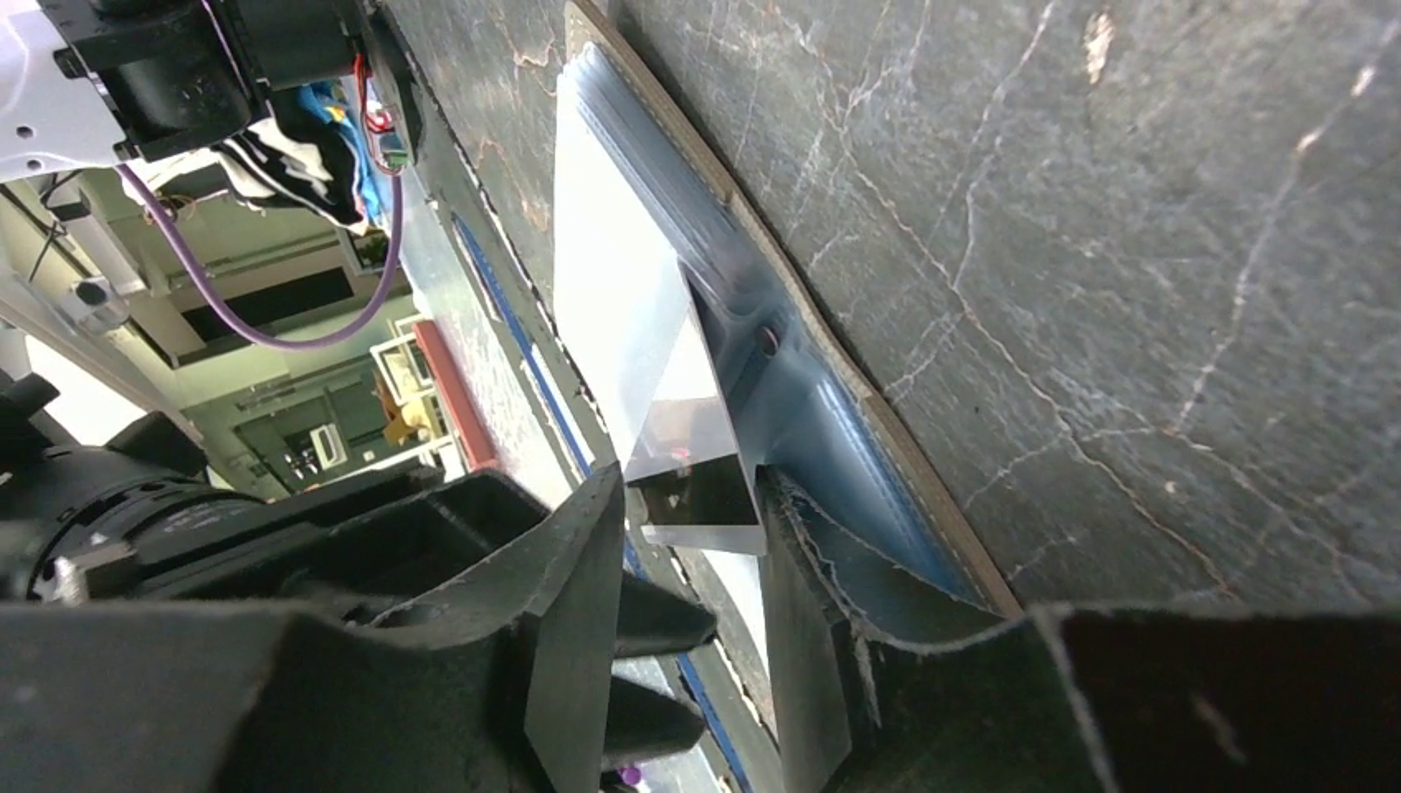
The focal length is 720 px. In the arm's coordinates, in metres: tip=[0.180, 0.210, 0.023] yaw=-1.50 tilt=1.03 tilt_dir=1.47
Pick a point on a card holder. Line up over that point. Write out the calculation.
Card holder: pixel (810, 422)
Going straight down, the gripper lands at: (707, 471)
Gap right in the picture ≈ 0.018 m
Gap up in the picture ≈ 0.025 m
Picture right, in the arm's axes = (cos(yaw), sin(yaw)) = (cos(-1.50), sin(-1.50)) = (0.071, -0.997)
Picture up, in the arm's axes = (-sin(yaw), cos(yaw)) = (0.997, 0.071)
Move = gap right × picture right + gap up × picture up = 0.018 × (0.071, -0.997) + 0.025 × (0.997, 0.071) = (0.026, -0.016) m
Target = tip + move = (0.180, 0.210) + (0.026, -0.016) = (0.206, 0.194) m
Distance to move = √(0.026² + (-0.016)²) = 0.031 m
Lined up before moving (within 0.02 m)? 0.031 ≥ 0.02, so no
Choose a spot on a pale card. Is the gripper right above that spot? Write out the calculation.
Pale card: pixel (663, 380)
Going straight down, the gripper lands at: (707, 471)
Gap right in the picture ≈ -0.016 m
Gap up in the picture ≈ 0.013 m
Picture right, in the arm's axes = (cos(yaw), sin(yaw)) = (cos(-1.50), sin(-1.50)) = (0.071, -0.997)
Picture up, in the arm's axes = (-sin(yaw), cos(yaw)) = (0.997, 0.071)
Move = gap right × picture right + gap up × picture up = -0.016 × (0.071, -0.997) + 0.013 × (0.997, 0.071) = (0.012, 0.017) m
Target = tip + move = (0.180, 0.210) + (0.012, 0.017) = (0.192, 0.227) m
Distance to move = √(0.012² + 0.017²) = 0.021 m
Lined up (within 0.02 m)? 0.021 ≥ 0.02, so no
